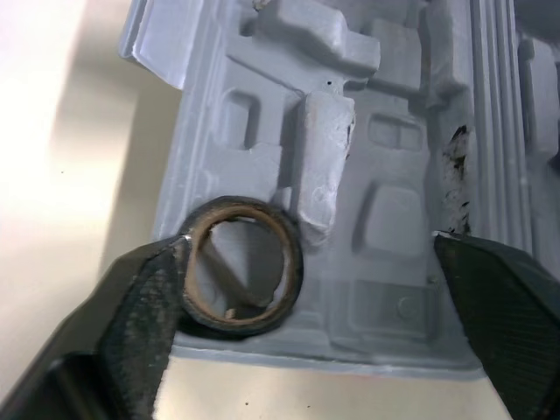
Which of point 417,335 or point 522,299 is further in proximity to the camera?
point 417,335

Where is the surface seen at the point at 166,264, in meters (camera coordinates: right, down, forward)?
(-0.028, 0.013, 0.082)

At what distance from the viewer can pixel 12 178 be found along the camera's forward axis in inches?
4.33

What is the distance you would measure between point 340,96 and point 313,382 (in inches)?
4.14

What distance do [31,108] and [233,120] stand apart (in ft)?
0.23

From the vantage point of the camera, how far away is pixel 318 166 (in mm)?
127

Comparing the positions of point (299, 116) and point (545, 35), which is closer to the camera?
point (299, 116)

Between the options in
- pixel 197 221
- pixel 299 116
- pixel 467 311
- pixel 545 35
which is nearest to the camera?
pixel 467 311

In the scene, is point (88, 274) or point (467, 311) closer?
point (467, 311)

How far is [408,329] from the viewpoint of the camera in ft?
0.41

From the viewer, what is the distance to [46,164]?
113mm

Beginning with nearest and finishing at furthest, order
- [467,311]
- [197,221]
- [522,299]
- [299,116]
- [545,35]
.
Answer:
1. [522,299]
2. [467,311]
3. [197,221]
4. [299,116]
5. [545,35]

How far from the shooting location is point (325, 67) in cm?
14.1

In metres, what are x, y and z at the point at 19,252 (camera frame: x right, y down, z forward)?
(-0.082, 0.014, 0.106)

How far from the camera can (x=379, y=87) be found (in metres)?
0.15

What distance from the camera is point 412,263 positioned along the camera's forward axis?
0.14 meters

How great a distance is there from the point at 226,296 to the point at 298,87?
8.3 centimetres

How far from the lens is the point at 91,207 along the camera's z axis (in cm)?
11.4

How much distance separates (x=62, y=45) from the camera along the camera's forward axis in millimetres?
123

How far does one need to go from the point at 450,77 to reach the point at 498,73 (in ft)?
0.07

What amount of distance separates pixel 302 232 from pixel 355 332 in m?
0.04

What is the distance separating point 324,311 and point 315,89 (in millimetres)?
85

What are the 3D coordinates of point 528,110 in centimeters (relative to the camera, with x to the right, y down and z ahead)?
(12.0, -4.8, 16.7)
